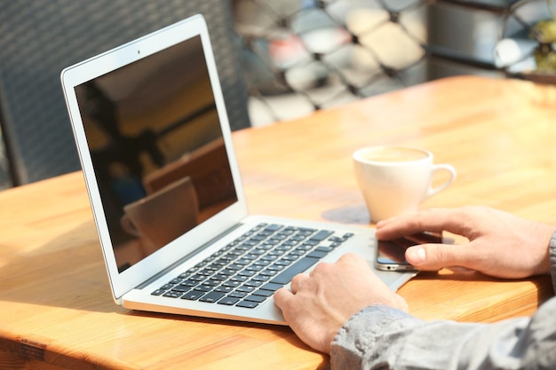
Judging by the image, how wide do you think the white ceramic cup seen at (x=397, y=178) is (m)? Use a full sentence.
A grasp on the white ceramic cup seen at (x=397, y=178) requires a jaw opening of about 0.083 m.
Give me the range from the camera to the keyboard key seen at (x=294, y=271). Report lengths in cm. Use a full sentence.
Measured from the camera, the keyboard key seen at (x=294, y=271) is 140.4 cm away.
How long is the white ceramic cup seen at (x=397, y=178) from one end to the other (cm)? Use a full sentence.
In the real world, the longest dimension of the white ceramic cup seen at (x=397, y=178) is about 11.7 cm.
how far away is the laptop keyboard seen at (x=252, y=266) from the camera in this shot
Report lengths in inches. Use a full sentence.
From the lens, the laptop keyboard seen at (x=252, y=266) is about 55.7 in away.
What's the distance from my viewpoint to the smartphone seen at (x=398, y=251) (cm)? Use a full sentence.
The smartphone seen at (x=398, y=251) is at a depth of 143.7 cm.
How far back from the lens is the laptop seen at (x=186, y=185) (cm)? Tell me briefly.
The depth of the laptop seen at (x=186, y=185) is 147.9 cm.
